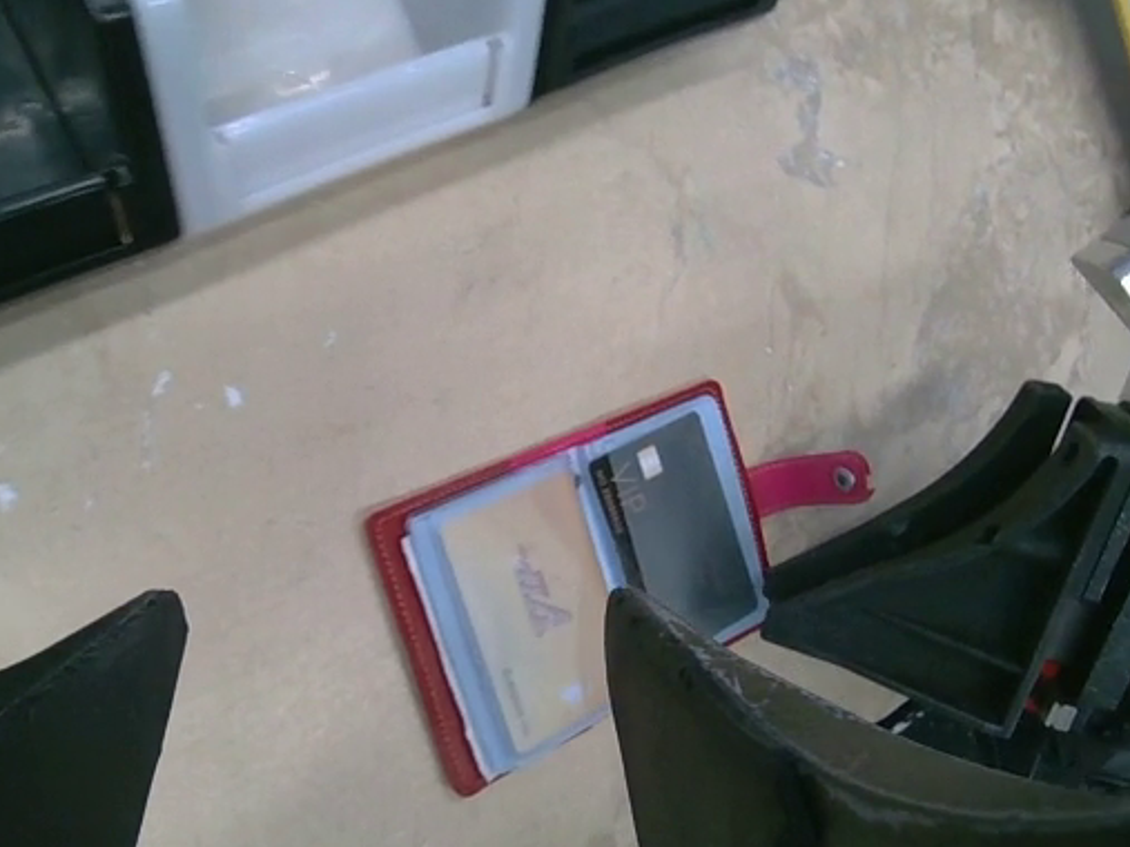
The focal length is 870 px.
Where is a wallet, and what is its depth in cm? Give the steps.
Position in the image: (500, 560)
Edges: (409, 658), (868, 474)
Size in pixels = sqrt((868 - 409)^2 + (658 - 474)^2) = 495 px
Physical size: about 18.3 cm
Distance from the camera = focal length * physical size / size in pixels = 870 * 18.3 / 495 = 32.2 cm
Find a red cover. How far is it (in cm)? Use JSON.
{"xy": [792, 482], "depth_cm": 35.1}
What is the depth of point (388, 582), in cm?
28.9
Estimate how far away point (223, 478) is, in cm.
26.9
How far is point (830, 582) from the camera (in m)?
0.305
